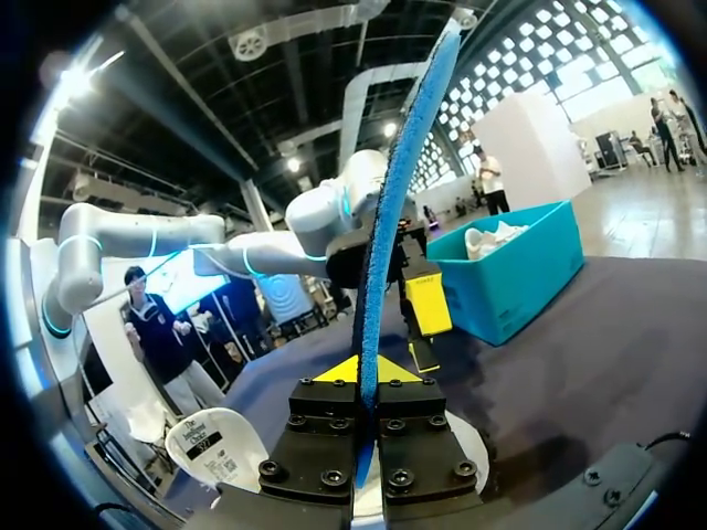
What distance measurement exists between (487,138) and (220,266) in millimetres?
6340

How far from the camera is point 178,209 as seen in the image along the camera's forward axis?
460.7 cm

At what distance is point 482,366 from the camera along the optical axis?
276 millimetres

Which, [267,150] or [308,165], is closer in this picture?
[267,150]

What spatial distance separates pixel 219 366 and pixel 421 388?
11.571 feet

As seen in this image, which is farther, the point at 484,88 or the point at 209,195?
the point at 209,195

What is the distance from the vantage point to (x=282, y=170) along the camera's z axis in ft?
19.686

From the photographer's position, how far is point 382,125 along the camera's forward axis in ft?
20.753

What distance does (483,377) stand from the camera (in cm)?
25.6

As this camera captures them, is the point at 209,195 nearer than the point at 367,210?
No

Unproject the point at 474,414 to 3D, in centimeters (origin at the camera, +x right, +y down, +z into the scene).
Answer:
(11.8, 16.0, 20.5)

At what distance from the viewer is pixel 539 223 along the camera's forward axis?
293 mm

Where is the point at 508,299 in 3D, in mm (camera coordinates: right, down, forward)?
(198, 40, 287)

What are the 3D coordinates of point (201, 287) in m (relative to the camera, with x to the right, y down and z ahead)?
(-1.485, 0.144, 1.676)

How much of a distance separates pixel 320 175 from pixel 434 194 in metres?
3.818

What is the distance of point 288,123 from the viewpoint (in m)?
4.737

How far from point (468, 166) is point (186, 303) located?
23.381 feet

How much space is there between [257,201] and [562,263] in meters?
6.789

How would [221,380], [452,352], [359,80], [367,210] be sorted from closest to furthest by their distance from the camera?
[367,210] < [452,352] < [221,380] < [359,80]

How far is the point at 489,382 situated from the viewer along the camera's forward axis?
0.786 ft

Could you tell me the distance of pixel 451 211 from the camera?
263.12 inches

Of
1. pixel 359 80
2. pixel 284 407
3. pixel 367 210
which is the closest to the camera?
pixel 367 210

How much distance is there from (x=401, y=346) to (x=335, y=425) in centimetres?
40.3
